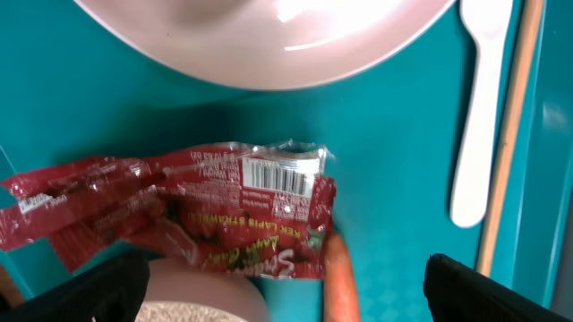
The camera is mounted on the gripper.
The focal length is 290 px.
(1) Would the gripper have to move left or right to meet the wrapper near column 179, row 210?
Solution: Looks like left.
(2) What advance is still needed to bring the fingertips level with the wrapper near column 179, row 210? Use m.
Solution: Looks like 0.050 meters.
